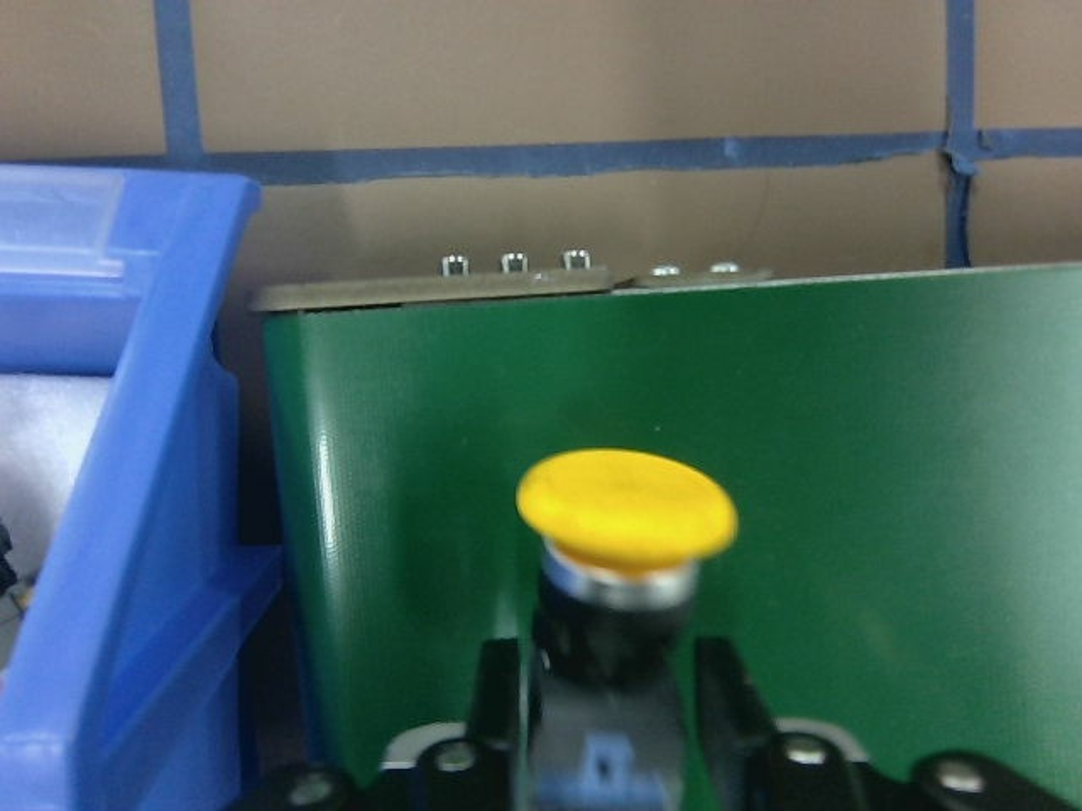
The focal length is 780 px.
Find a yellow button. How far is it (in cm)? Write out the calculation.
Location: (626, 511)
Endpoints: (519, 511), (734, 511)
Size in the image = 734 - 519 = 215 px
True size ≈ 4.1 cm
Depth = focal length · true size / size in the image = 780 · 4.1 / 215 = 14.9 cm
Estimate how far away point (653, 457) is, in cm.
16.8
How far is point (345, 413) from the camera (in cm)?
17.5
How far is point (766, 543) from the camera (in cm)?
19.0
